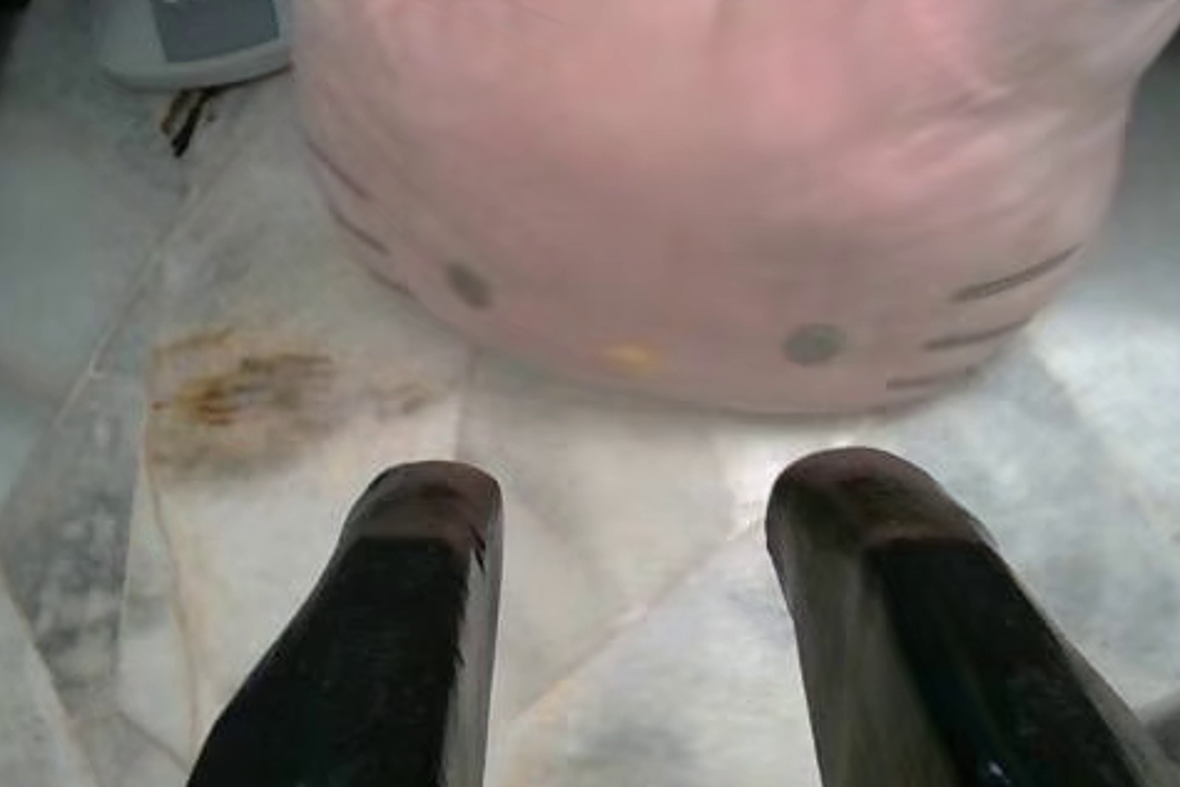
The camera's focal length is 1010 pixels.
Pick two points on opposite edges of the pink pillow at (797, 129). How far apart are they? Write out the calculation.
Real span ≈ 38.6 cm
Edges: (307, 129), (1123, 129)
Span in the image = 1123 - 307 = 816 px
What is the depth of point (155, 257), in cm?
80.4
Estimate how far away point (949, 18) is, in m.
0.382
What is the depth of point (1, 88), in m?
0.867
